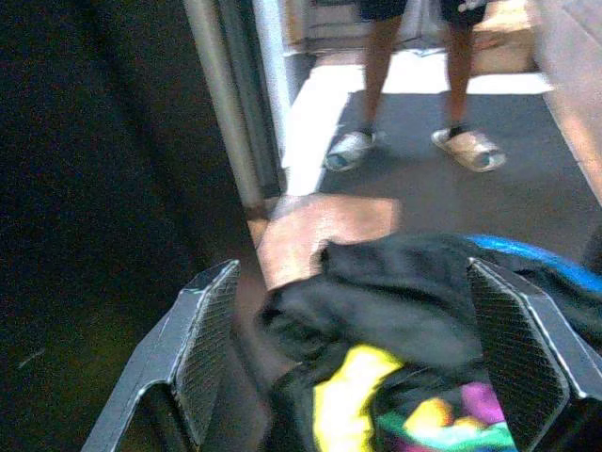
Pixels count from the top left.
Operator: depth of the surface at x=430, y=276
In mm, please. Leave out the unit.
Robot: 307
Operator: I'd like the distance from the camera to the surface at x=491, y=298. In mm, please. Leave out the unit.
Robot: 97
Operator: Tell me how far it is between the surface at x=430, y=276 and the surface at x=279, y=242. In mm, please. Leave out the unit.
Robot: 848
